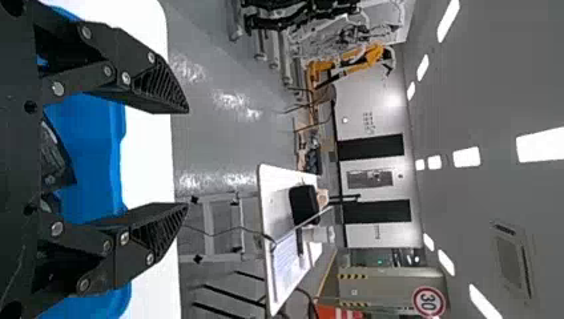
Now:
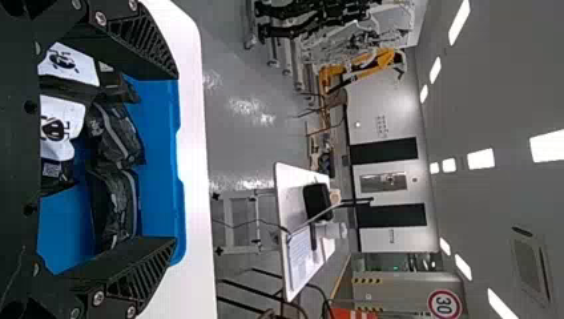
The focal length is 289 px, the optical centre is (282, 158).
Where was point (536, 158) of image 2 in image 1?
[522, 158]
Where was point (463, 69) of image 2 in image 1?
[451, 67]
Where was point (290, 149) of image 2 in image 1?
[276, 145]
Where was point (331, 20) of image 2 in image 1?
[321, 13]
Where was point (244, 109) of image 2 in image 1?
[228, 104]
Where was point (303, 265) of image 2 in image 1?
[289, 272]
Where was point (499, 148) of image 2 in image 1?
[485, 146]
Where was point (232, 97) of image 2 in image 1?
[215, 91]
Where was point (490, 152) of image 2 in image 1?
[476, 150]
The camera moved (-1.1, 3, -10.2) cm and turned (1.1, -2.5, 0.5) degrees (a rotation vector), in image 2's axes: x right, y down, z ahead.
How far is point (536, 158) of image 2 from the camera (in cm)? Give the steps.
Match in image 1: (522, 158)
Lens distortion: small
With the camera's turn undone = (522, 158) rotated by (-1.1, 2.5, -0.5) degrees = (544, 161)
Parallax in x = 544 - 536 = 8 px, too small to triangulate
Depth by eye ≈ 294.6 cm
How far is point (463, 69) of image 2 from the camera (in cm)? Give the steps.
Match in image 1: (451, 67)
Lens distortion: small
With the camera's turn undone = (451, 67) rotated by (-1.1, 2.5, -0.5) degrees = (466, 69)
Parallax in x = 466 - 463 = 3 px, too small to triangulate
Depth by eye ≈ 503.8 cm
